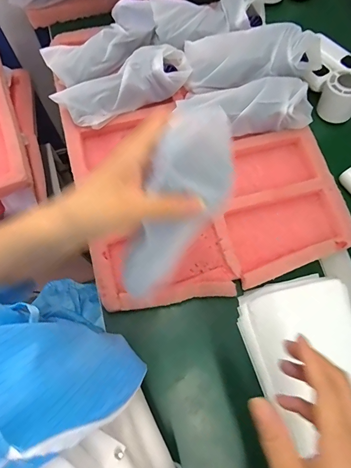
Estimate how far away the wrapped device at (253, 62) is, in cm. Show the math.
Endpoints: (188, 63), (319, 43)
True size ≈ 18.4 cm
Apparent size = sqrt((319 - 188)^2 + (63 - 43)^2) = 133 px
Focal length ≈ 340 px
Depth = focal length * true size / apparent size = 340 * 18.4 / 133 = 47.0 cm
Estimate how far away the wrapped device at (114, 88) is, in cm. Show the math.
Endpoints: (71, 117), (184, 57)
True size ≈ 17.7 cm
Apparent size = sqrt((184 - 71)^2 + (117 - 57)^2) = 128 px
Depth = focal length * true size / apparent size = 340 * 17.7 / 128 = 47.0 cm
